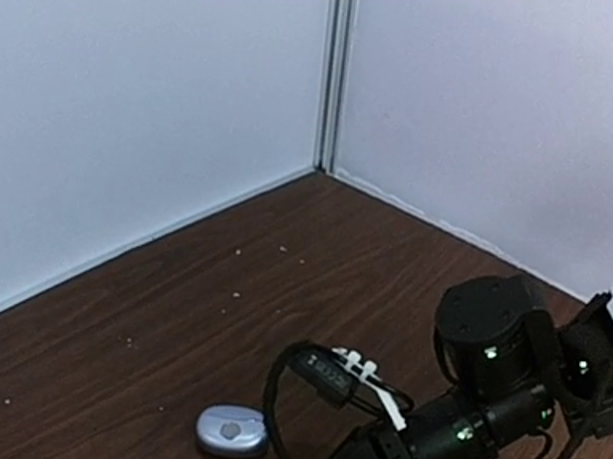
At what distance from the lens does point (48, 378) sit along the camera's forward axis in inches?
18.79

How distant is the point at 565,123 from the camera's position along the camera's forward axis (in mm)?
665

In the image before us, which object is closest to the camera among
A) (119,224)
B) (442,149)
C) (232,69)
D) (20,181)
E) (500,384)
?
(500,384)

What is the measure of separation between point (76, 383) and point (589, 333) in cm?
45.1

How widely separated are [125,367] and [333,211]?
1.317ft

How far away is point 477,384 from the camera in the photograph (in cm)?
30.9

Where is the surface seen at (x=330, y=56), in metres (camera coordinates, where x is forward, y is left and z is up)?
(0.868, -0.040, 0.288)

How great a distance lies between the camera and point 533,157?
0.715m

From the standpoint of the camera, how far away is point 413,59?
79.5 cm

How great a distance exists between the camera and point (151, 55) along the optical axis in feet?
2.035

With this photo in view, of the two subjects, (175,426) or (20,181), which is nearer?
(175,426)

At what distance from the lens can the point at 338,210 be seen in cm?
80.5

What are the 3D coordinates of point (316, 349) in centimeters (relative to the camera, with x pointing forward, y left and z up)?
(36.6, -0.7, -8.3)

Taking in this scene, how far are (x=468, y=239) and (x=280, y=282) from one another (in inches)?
13.37

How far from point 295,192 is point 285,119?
12.1 centimetres

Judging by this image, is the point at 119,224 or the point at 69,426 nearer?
the point at 69,426

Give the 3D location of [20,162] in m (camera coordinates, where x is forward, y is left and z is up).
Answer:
(0.536, 0.315, 0.079)

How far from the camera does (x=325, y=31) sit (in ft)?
2.758

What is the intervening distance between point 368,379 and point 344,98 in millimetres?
645

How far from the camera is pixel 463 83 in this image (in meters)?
0.751

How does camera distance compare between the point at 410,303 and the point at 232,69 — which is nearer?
the point at 410,303

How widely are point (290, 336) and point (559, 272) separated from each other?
43.4cm

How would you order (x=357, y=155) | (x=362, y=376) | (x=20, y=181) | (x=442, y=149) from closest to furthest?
1. (x=362, y=376)
2. (x=20, y=181)
3. (x=442, y=149)
4. (x=357, y=155)
